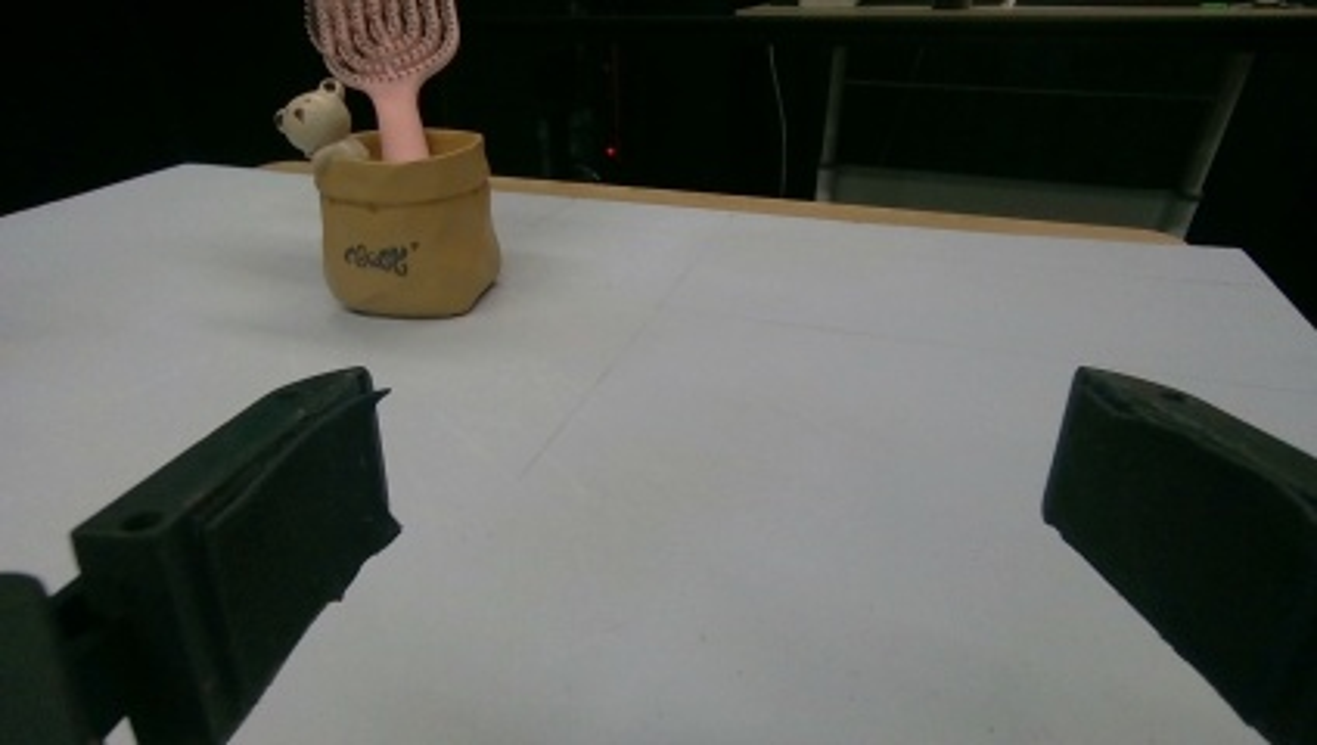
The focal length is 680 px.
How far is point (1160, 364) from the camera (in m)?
0.28
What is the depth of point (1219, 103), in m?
1.30
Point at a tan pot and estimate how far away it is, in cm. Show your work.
Location: (414, 259)
Opposite edges: (323, 228), (487, 221)
Size in the image = √((487 − 323)² + (228 − 221)²) = 164 px
Actual size ≈ 7.6 cm
Distance = focal length × actual size / size in the image = 680 × 7.6 / 164 = 31.5 cm
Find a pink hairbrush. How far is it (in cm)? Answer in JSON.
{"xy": [386, 38], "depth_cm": 33.9}
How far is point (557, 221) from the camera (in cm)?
44.1
